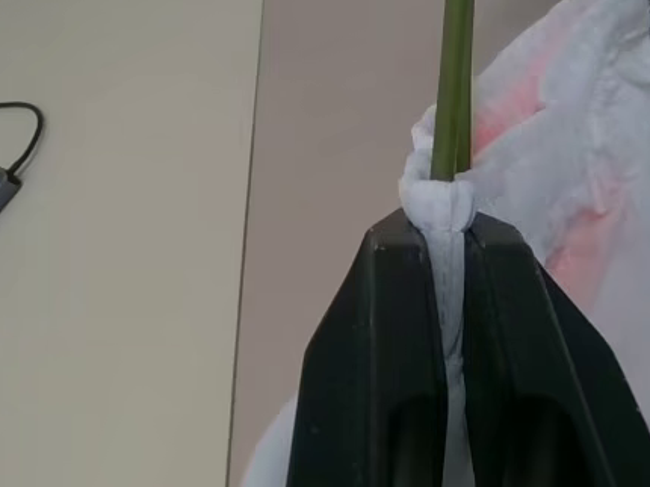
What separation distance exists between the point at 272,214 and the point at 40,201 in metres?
0.20

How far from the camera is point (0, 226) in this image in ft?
1.46

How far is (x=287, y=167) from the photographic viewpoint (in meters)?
0.34

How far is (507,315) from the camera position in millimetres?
66

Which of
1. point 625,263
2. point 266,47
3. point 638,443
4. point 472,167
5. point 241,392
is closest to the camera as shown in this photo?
point 638,443

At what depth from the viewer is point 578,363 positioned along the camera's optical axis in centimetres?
6.3

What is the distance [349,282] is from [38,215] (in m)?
0.41

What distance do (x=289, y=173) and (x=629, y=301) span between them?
195 millimetres

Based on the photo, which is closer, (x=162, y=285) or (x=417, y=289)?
(x=417, y=289)

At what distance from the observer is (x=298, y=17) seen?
39.9 cm

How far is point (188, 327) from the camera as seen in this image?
320 mm

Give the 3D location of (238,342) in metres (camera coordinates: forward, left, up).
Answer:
(0.299, 0.042, -0.048)

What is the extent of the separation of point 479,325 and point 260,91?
0.34m

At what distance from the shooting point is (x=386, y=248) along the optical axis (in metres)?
0.07

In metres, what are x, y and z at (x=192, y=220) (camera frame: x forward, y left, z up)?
(0.355, 0.077, 0.014)

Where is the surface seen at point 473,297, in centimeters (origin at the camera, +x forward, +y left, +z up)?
(7.3, -1.8, -0.7)

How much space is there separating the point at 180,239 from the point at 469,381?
0.30 meters

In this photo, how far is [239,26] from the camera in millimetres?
424

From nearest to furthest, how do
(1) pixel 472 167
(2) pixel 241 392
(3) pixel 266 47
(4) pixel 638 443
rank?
1. (4) pixel 638 443
2. (1) pixel 472 167
3. (2) pixel 241 392
4. (3) pixel 266 47

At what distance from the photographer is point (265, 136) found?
360 mm

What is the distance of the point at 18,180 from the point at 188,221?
0.603 ft

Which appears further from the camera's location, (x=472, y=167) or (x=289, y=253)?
(x=289, y=253)

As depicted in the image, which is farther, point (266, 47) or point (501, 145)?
point (266, 47)
